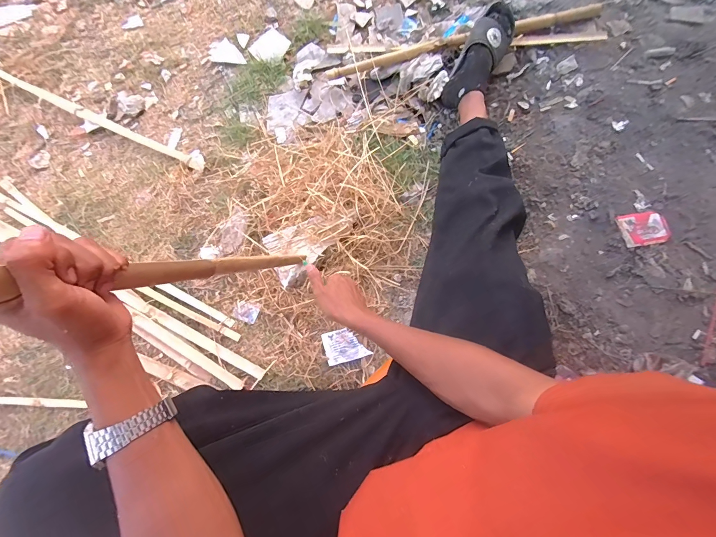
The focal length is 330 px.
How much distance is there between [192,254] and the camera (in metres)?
0.850

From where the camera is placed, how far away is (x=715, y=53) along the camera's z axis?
0.900 m

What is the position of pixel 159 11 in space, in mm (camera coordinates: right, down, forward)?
(-649, -842, 1090)

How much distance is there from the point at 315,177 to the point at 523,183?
1.659 ft

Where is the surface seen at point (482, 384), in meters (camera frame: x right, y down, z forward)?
(0.134, 0.125, 0.360)

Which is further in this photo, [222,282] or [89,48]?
[89,48]

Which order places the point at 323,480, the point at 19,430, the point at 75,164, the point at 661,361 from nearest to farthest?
the point at 323,480 → the point at 661,361 → the point at 19,430 → the point at 75,164

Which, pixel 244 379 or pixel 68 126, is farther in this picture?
pixel 68 126

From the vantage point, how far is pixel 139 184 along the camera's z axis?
90.7 cm

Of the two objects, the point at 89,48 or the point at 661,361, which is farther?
the point at 89,48

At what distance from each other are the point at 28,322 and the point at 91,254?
0.191 ft

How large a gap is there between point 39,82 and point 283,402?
1299 millimetres

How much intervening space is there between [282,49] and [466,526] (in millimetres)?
1150

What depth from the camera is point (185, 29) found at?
3.456 feet

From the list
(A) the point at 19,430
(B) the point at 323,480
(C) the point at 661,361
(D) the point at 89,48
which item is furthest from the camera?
(D) the point at 89,48

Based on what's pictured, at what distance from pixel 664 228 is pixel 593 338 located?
0.306 m

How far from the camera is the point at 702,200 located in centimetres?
77.6

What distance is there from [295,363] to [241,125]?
669 millimetres

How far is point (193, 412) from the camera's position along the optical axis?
0.346m

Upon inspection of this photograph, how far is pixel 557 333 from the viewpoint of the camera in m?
0.733

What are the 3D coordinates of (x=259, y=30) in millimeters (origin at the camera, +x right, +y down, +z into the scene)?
(-304, -732, 1025)

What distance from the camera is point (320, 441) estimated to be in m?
0.371

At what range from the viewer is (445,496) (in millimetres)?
283
